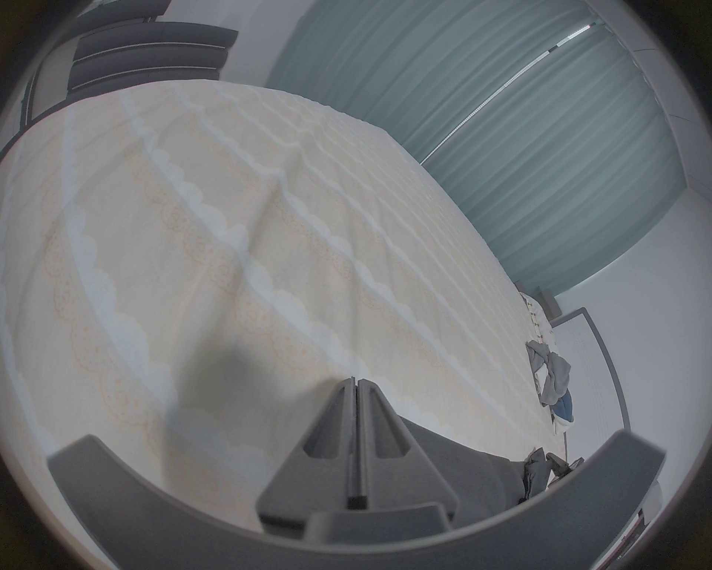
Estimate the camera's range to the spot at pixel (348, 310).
~0.139 meters.
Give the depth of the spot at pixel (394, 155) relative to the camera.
~0.600 meters.
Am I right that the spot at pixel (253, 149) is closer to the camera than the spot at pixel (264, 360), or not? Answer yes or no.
No.
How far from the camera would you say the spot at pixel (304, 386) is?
~0.095 meters.
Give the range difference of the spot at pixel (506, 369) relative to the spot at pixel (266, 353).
~0.209 meters.
